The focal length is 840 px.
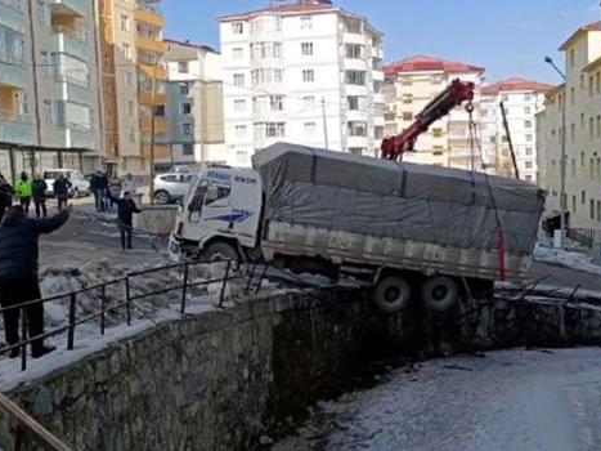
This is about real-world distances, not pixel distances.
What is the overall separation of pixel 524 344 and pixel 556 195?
3658 cm

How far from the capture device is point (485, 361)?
21.2m

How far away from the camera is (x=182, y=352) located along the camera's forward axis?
1194 cm

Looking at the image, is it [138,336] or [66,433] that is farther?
[138,336]

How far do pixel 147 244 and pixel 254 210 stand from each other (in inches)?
326

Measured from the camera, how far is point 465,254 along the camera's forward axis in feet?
59.5

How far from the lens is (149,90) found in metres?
66.9

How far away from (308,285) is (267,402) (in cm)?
402

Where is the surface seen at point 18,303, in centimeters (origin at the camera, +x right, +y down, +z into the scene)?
(-296, 82, 893)

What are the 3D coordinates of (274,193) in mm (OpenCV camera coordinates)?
(-541, -666, 17686)

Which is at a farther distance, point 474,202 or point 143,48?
point 143,48

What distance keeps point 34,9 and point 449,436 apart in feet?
119

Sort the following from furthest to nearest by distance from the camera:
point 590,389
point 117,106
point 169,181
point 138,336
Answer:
point 117,106
point 169,181
point 590,389
point 138,336

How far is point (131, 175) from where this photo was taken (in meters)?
61.9

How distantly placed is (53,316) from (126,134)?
5193cm

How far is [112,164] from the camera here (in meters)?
60.9

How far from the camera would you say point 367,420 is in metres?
16.1

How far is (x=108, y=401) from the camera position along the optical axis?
365 inches

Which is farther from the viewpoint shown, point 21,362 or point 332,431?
point 332,431

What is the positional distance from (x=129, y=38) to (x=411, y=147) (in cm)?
4467

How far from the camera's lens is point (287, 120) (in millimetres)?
79833

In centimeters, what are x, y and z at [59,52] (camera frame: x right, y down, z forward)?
(-1280, -922, 4515)

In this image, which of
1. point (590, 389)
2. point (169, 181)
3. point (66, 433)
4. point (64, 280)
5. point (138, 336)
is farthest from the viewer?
point (169, 181)
